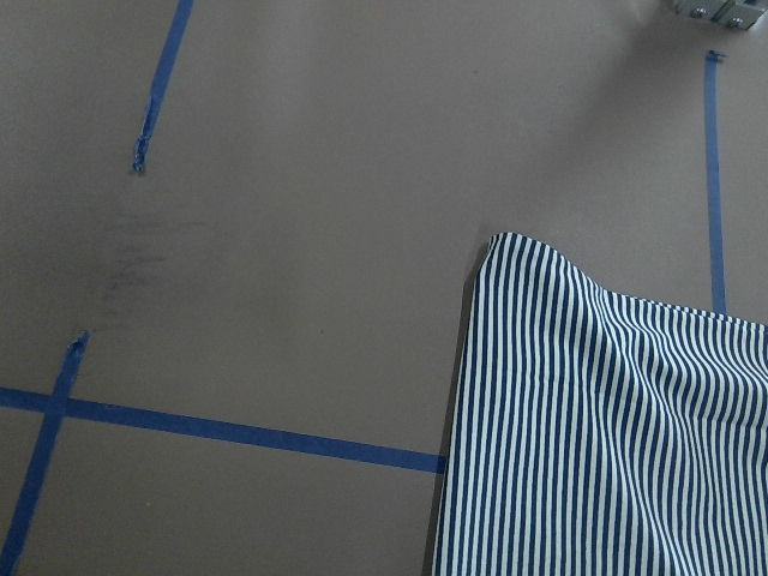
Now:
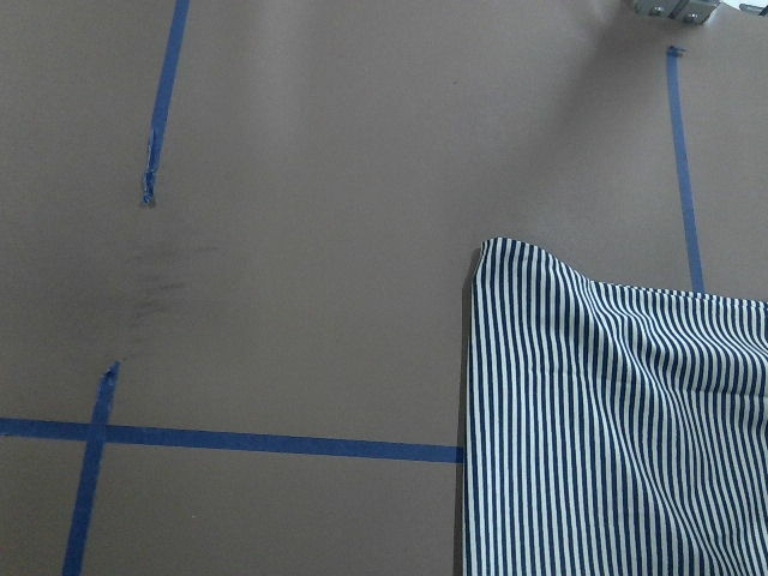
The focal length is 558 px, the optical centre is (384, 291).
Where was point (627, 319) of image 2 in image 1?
[638, 334]
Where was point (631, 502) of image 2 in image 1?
[624, 530]
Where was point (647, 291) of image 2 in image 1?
[664, 306]
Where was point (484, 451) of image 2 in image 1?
[468, 460]
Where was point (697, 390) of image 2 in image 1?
[709, 419]
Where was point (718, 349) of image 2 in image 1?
[736, 376]
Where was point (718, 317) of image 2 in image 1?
[739, 342]
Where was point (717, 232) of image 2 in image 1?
[745, 250]
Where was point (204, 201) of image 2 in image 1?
[196, 172]
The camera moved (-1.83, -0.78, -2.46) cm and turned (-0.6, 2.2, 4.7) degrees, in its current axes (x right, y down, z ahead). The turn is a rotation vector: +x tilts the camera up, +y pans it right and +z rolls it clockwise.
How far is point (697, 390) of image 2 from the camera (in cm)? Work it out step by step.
In image 1: (709, 419)
Lens distortion: small
Without the rotation = (709, 419) rotated by (0.6, -2.2, -4.7) degrees = (689, 385)
Disparity in x = 689 − 697 = -8 px, too small to triangulate
Depth ≈ 38.7 cm
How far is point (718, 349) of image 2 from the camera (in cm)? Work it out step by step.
In image 1: (736, 376)
Lens distortion: small
Without the rotation = (736, 376) rotated by (0.6, -2.2, -4.7) degrees = (712, 341)
Disparity in y = 341 − 349 = -8 px, too small to triangulate
Depth ≈ 38.9 cm
